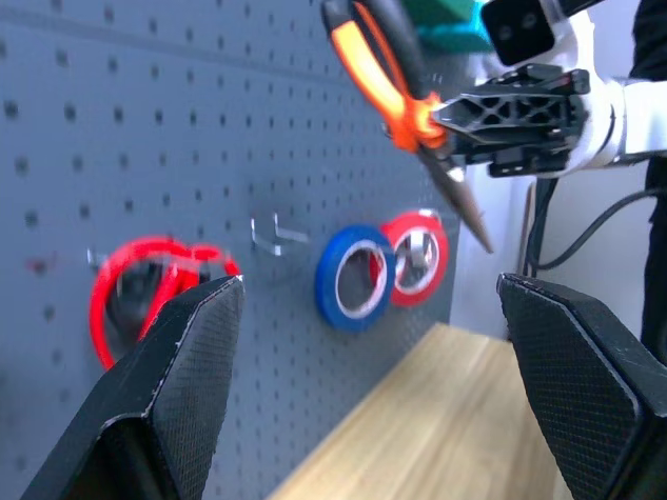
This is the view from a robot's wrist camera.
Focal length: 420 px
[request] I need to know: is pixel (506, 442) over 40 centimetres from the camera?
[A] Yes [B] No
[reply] A
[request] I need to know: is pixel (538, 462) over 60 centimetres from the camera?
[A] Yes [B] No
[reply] B
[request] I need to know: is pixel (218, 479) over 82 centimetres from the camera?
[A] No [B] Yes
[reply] A
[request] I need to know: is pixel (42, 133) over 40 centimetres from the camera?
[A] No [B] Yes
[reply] A
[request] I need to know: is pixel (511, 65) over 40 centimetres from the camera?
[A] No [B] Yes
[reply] A
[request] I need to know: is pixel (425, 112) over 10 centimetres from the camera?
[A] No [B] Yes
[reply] B
